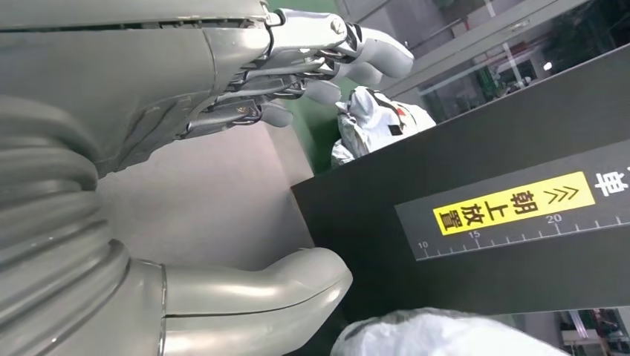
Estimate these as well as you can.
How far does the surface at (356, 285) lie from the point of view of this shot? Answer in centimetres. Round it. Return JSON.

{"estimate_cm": 31}

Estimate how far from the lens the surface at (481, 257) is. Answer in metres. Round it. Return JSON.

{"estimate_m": 0.24}

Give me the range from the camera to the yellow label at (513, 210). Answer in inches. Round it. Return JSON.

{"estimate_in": 9}

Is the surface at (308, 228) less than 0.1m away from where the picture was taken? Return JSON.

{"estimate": false}

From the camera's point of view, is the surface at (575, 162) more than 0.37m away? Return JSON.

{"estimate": false}

